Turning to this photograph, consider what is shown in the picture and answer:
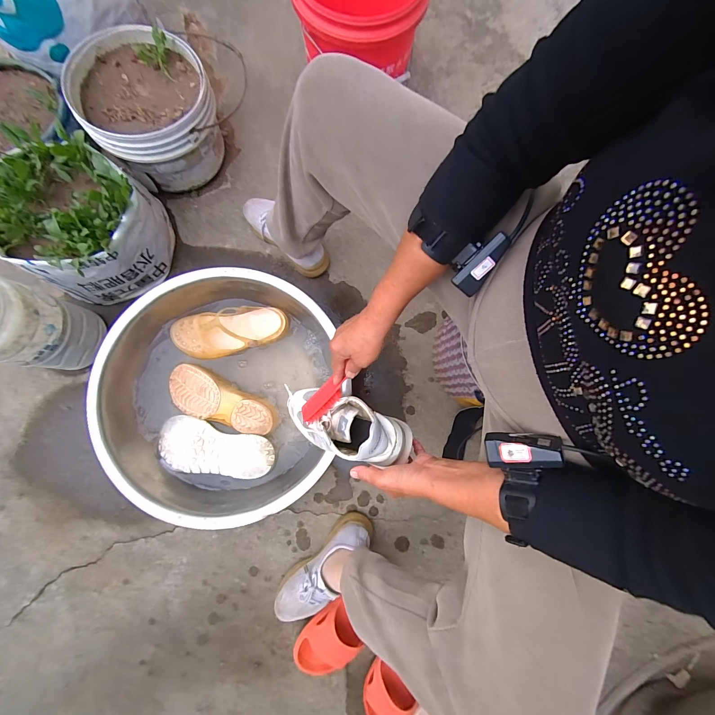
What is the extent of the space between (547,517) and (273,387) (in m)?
0.523

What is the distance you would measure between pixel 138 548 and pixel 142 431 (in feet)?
0.841

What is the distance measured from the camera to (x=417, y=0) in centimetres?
59.7

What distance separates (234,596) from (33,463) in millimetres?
521

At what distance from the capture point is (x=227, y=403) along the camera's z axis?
0.639 m

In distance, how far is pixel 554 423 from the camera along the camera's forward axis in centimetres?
31.9

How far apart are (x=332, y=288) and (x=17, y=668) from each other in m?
1.005

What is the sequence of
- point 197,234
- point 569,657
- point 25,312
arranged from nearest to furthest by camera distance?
point 569,657 → point 25,312 → point 197,234

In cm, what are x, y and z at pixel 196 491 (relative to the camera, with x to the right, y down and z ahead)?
(-31.7, 26.4, 63.1)

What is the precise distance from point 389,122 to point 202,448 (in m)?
0.618

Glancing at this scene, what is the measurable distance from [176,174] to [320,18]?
413 millimetres

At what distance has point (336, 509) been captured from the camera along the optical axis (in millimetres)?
698

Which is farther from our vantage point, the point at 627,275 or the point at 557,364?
the point at 557,364

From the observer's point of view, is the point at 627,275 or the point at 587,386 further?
the point at 587,386

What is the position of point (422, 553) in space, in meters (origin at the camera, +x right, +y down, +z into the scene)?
(0.142, 0.428, 0.697)

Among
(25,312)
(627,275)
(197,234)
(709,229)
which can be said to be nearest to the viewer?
(709,229)

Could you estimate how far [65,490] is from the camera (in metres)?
0.681

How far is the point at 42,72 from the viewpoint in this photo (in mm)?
677

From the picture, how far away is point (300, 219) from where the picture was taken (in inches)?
21.67

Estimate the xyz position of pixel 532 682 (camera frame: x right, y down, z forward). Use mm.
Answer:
(160, 297, 293)

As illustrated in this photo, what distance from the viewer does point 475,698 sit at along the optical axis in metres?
0.316

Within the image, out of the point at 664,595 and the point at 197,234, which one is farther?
the point at 197,234

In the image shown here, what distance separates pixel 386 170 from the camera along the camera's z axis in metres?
0.353
